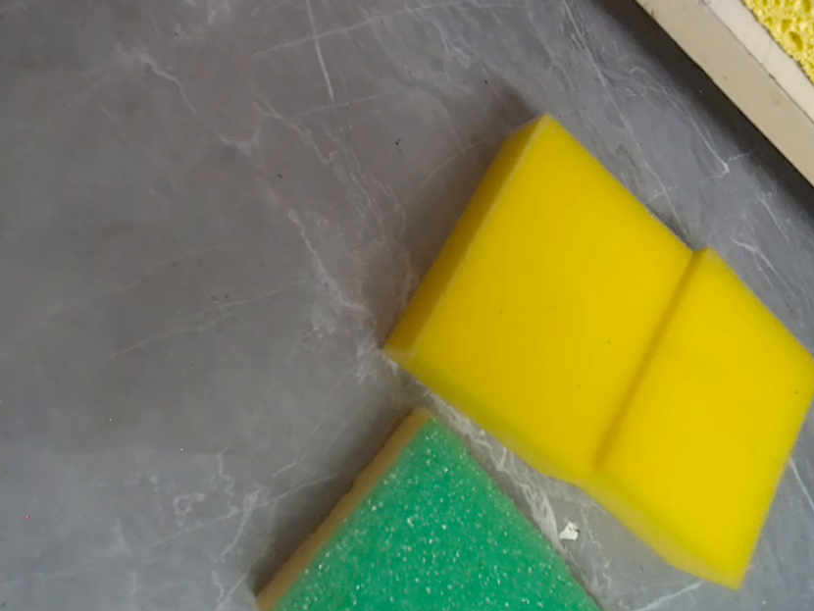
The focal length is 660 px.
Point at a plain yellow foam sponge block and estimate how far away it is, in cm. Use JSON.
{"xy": [602, 344], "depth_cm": 21.1}
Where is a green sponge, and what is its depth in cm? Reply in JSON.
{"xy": [426, 602], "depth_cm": 18.6}
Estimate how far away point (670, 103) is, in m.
0.265
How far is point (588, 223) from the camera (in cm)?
21.1
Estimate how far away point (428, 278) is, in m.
0.209
